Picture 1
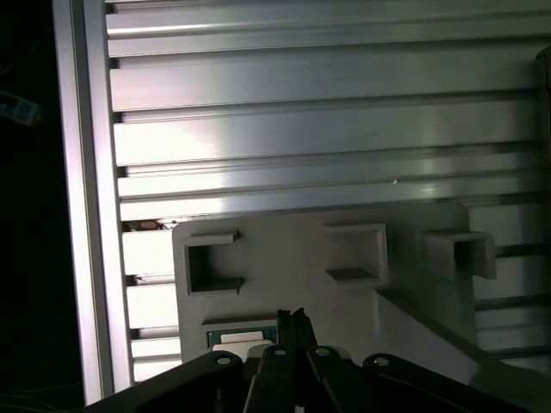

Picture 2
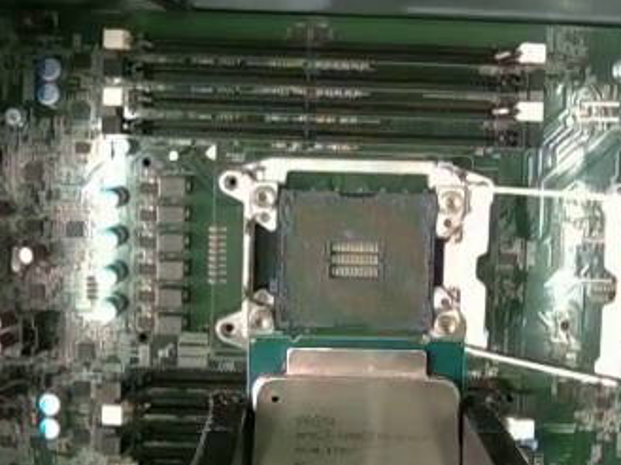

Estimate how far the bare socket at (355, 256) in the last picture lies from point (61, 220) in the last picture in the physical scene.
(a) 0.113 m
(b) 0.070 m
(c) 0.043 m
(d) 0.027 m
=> a
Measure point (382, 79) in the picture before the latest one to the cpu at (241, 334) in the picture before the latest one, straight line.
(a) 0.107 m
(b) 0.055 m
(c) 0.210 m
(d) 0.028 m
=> c
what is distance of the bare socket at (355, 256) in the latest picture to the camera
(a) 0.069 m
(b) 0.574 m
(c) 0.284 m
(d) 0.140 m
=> c
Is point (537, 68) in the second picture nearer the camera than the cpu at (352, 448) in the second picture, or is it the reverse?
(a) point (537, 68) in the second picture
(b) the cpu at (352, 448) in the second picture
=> b
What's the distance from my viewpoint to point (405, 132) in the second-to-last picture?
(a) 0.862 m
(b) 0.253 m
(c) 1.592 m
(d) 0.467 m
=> b
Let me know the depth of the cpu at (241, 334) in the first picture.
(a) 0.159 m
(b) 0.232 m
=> b
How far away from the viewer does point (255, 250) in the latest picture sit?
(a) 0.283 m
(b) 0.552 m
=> a
